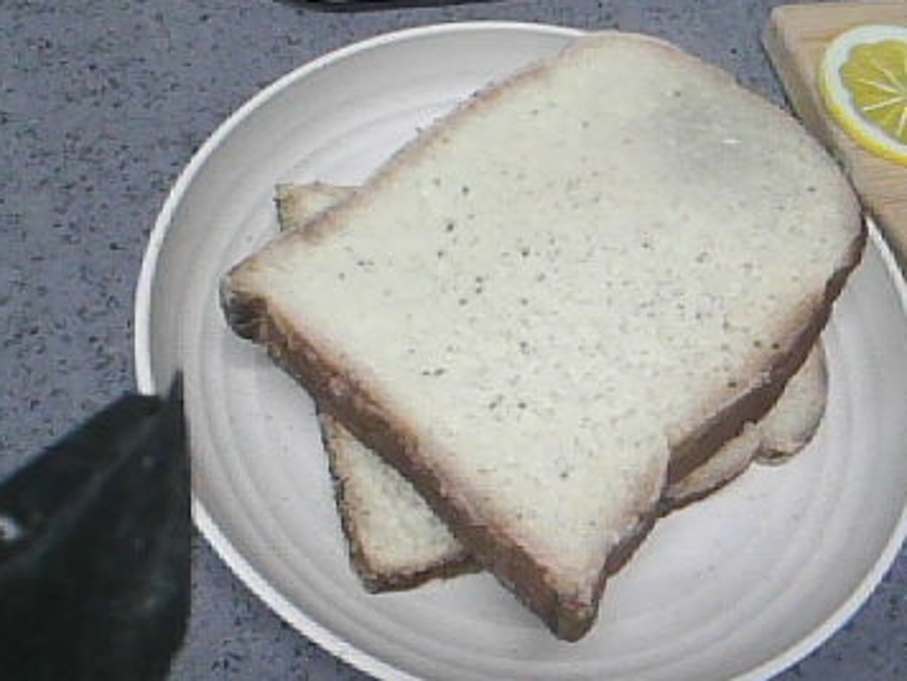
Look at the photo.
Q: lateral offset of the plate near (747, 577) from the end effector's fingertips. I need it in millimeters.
Measured left/right from the fingertips, the plate near (747, 577) sits 48 mm to the right.
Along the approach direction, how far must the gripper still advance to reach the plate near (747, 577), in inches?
Counting only the direction the gripper points, the plate near (747, 577) is ahead of the jaw tips by 6.0 in.
